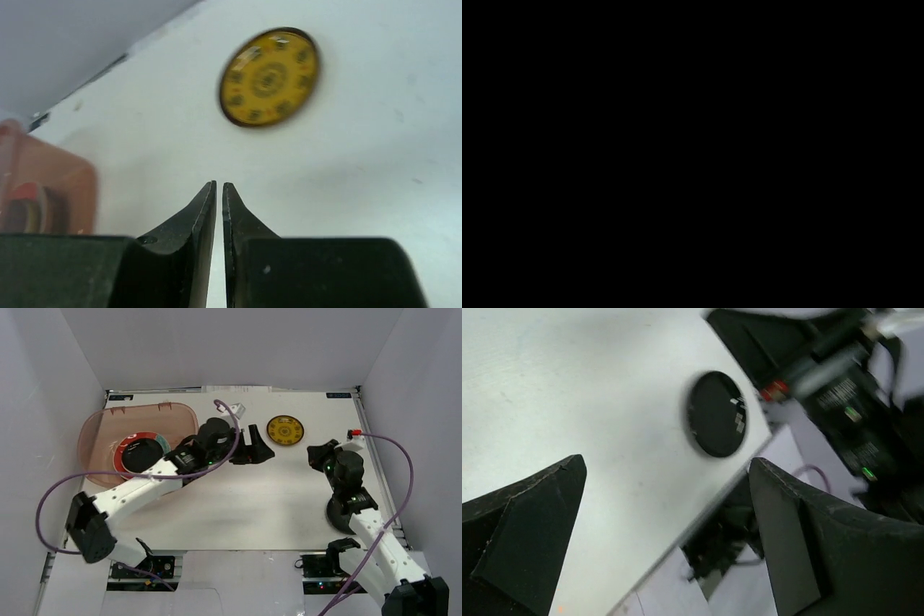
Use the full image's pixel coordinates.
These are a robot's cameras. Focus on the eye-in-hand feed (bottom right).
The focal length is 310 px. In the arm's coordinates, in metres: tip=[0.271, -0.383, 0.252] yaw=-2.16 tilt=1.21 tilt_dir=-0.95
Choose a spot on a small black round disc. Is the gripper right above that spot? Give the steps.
Small black round disc: at (716, 424)
Going straight down, the gripper lands at: (516, 474)
Error right in the picture ≈ 0.309 m
Error up in the picture ≈ 0.094 m
Picture right, in the arm's axes = (cos(yaw), sin(yaw)) = (cos(-2.16), sin(-2.16)) = (-0.556, -0.831)
Picture up, in the arm's axes = (-sin(yaw), cos(yaw)) = (0.831, -0.556)
Move = error right * picture right + error up * picture up = 0.309 * (-0.556, -0.831) + 0.094 * (0.831, -0.556) = (-0.094, -0.309) m
New position = tip + move = (0.271, -0.383) + (-0.094, -0.309) = (0.177, -0.692) m
Distance to move = sqrt((-0.094)^2 + (-0.309)^2) = 0.323 m
Lined up (within 0.02 m)? 0.323 >= 0.02, so no
